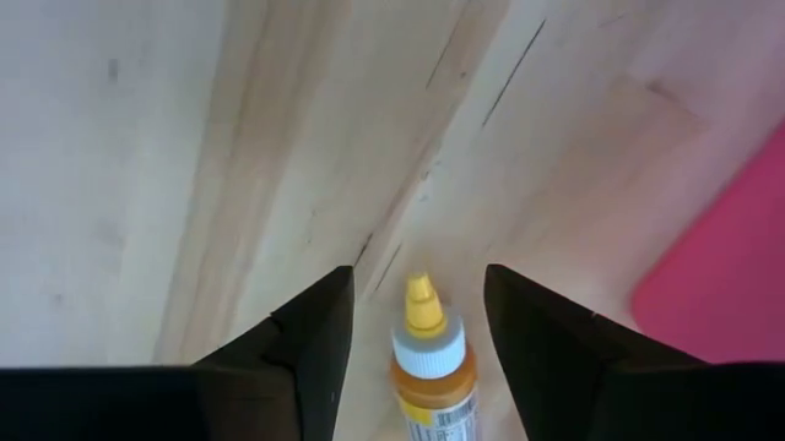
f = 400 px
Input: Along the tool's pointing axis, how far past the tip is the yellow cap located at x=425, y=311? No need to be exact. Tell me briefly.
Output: Around 2 centimetres forward.
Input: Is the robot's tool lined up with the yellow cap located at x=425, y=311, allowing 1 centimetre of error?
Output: no
